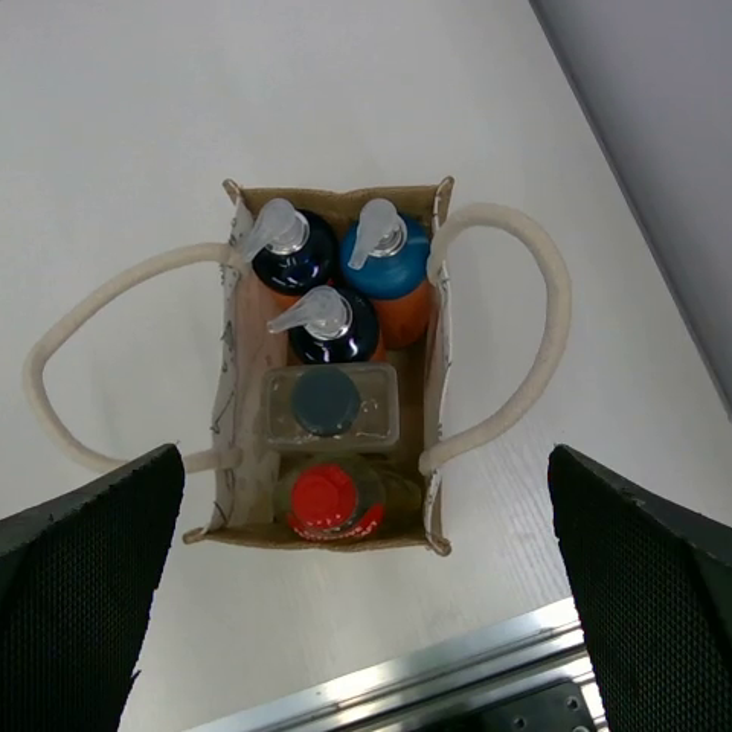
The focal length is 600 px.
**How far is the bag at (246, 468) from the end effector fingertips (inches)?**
9.4 in

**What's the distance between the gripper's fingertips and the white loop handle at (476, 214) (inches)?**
6.5 in

